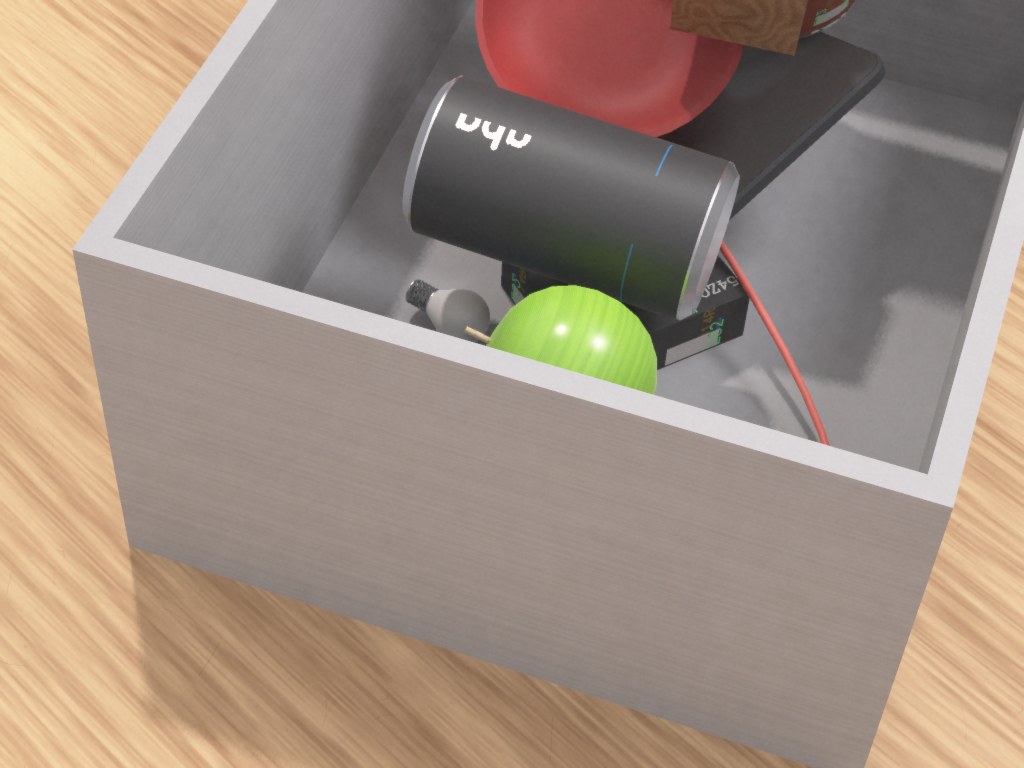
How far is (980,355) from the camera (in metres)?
0.647

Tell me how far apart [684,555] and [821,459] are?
0.245ft

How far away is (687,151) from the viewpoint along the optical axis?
0.773 metres

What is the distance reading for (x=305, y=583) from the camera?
30.22 inches

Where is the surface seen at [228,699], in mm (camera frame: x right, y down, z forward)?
(-107, 119, 749)

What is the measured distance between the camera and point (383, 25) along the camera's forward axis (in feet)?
2.908

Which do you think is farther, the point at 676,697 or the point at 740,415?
the point at 740,415

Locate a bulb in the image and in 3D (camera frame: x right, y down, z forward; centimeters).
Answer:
(450,309), at (-2.6, -3.2, 84.8)

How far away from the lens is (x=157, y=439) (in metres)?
0.730

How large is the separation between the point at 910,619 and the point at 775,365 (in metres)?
0.227

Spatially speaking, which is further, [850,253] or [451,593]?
[850,253]

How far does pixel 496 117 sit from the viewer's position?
30.32 inches

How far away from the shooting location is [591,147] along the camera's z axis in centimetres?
76.5

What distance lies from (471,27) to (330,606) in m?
0.357

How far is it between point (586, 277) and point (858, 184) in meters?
0.219

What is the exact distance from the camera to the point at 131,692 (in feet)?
2.459

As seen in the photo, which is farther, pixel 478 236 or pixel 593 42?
pixel 593 42

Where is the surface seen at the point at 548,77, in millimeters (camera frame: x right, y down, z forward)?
(16, -132, 852)
